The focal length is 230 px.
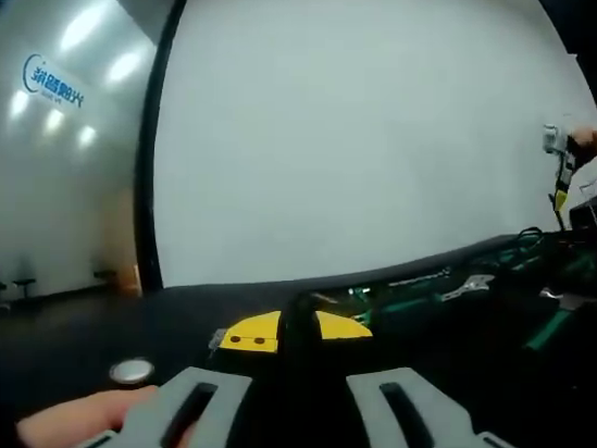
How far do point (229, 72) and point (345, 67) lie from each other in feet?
1.336

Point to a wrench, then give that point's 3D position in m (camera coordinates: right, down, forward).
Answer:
(467, 289), at (0.200, 0.082, 0.212)

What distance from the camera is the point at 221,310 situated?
0.342m

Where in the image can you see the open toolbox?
[512,287]

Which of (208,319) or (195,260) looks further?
(195,260)

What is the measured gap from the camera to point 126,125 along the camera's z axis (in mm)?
559

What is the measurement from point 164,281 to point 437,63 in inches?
50.59

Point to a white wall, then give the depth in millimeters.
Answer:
(359, 125), 633 millimeters

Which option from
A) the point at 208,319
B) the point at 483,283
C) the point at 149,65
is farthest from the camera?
the point at 149,65

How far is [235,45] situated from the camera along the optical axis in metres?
0.670

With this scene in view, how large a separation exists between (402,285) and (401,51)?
0.836 meters

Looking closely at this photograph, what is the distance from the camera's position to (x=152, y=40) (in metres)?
0.592

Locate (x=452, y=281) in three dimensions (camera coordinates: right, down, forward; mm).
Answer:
(213, 82, 261)

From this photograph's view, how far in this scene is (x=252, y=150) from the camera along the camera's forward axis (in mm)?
654

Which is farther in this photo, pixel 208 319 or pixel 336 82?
pixel 336 82

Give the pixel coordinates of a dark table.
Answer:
(76,332)

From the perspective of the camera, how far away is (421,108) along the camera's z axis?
2.026ft

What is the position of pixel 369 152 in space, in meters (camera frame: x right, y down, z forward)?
(0.207, -0.206, 0.630)

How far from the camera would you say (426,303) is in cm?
21.4

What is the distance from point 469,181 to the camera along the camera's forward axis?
23.71 inches

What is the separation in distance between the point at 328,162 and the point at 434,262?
0.395 m
